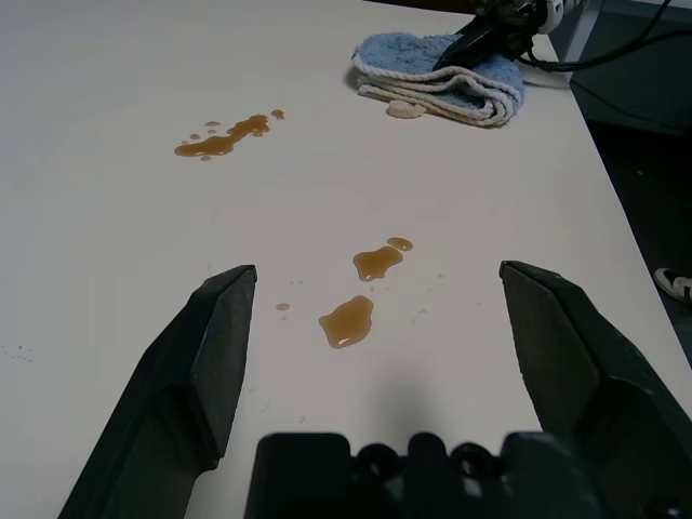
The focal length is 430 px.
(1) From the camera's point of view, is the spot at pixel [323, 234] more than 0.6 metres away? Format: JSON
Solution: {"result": false}
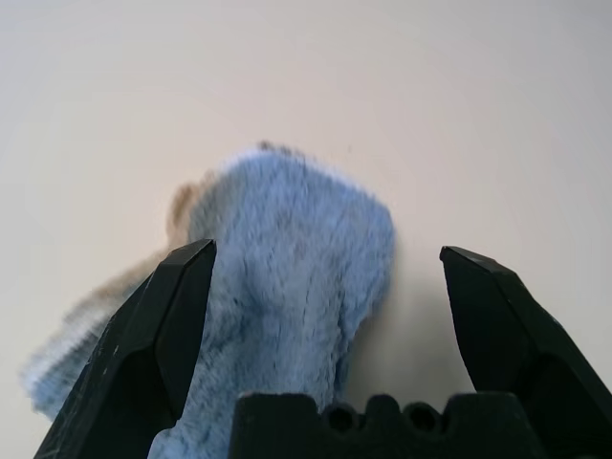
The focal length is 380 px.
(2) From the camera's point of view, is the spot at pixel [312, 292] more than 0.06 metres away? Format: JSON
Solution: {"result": true}
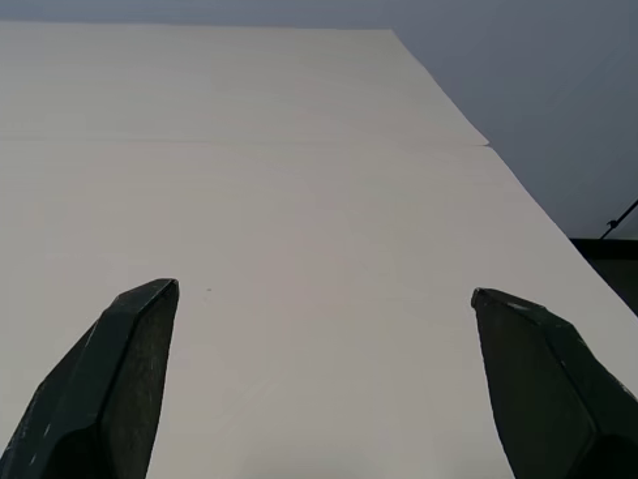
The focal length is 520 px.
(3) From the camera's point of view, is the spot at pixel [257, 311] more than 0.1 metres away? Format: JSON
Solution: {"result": true}
